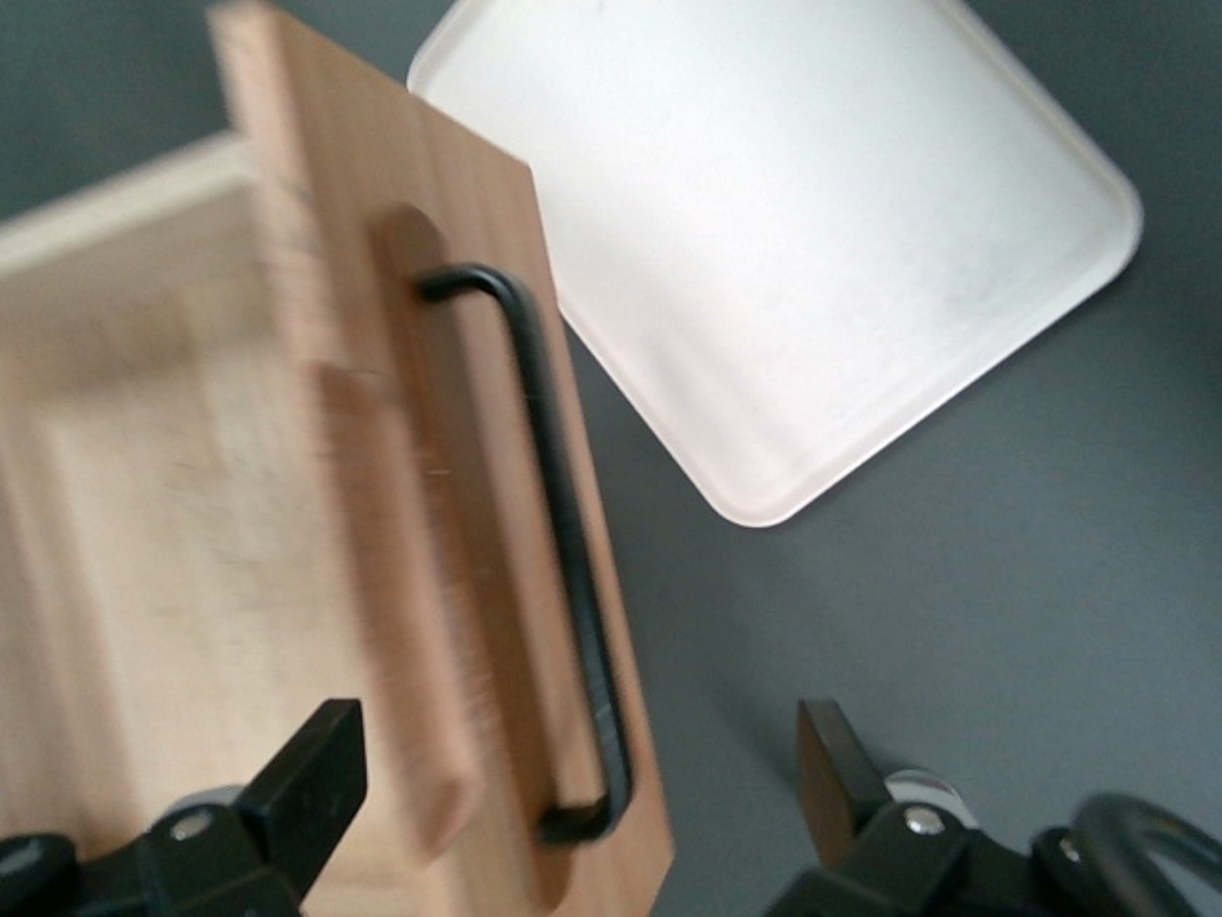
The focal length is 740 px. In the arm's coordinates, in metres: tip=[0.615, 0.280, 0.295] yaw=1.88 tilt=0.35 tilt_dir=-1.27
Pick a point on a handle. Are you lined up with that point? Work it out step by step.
Handle: at (583, 822)
Going straight down, the gripper lands at: (785, 481)
Offset right in the picture ≈ -0.018 m
Offset up in the picture ≈ -0.055 m
Picture right, in the arm's axes = (cos(yaw), sin(yaw)) = (cos(1.88), sin(1.88)) = (-0.304, 0.953)
Picture up, in the arm's axes = (-sin(yaw), cos(yaw)) = (-0.953, -0.304)
Move = offset right × picture right + offset up × picture up = -0.018 × (-0.304, 0.953) + (-0.055) × (-0.953, -0.304) = (0.058, 0.000) m
Goal = tip + move = (0.615, 0.280) + (0.058, 0.000) = (0.673, 0.280) m
Distance to move = √(0.058² + 0.000²) = 0.058 m
Lined up (within 0.02 m)? 0.058 ≥ 0.02, so no
